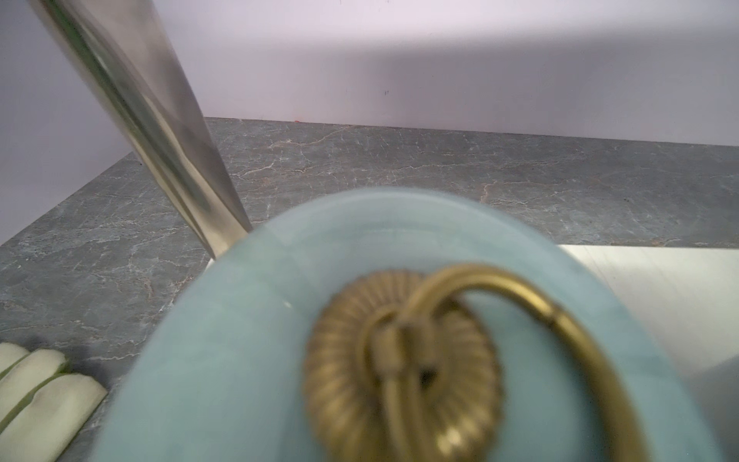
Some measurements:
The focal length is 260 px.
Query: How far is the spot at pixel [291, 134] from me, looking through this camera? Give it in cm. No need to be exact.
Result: The estimated depth of the spot at pixel [291, 134] from the camera is 40 cm.
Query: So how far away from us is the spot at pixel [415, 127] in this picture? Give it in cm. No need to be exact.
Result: The spot at pixel [415, 127] appears at a camera distance of 44 cm.
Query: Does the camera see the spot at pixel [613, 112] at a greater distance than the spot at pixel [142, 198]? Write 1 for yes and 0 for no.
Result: 1
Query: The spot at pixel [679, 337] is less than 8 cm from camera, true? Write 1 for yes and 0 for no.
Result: 0
